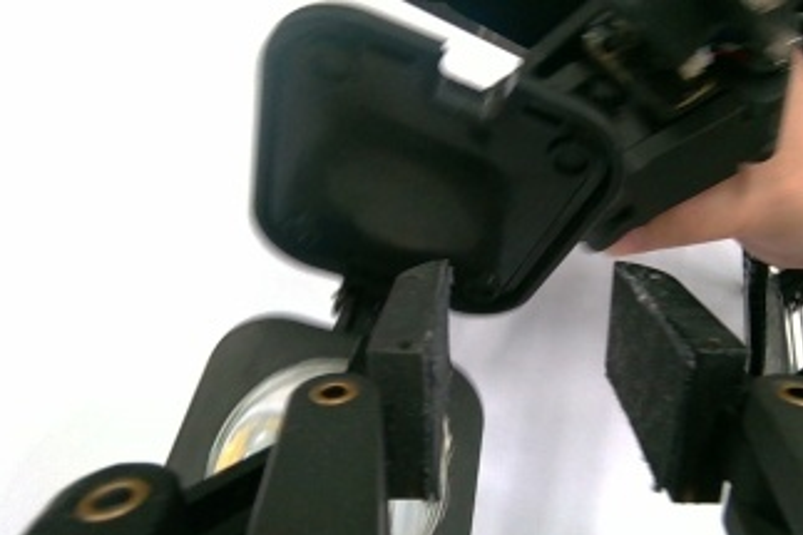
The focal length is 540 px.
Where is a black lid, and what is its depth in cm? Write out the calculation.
Location: (421, 170)
Opposite edges: (261, 105), (577, 238)
Size in the image = sqrt((577 - 261)^2 + (238 - 105)^2) = 343 px
Real size: about 7.3 cm
Depth = focal length * real size / size in the image = 540 * 7.3 / 343 = 11.5 cm
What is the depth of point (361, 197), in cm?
12.4
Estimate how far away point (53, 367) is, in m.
0.19
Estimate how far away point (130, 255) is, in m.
0.22
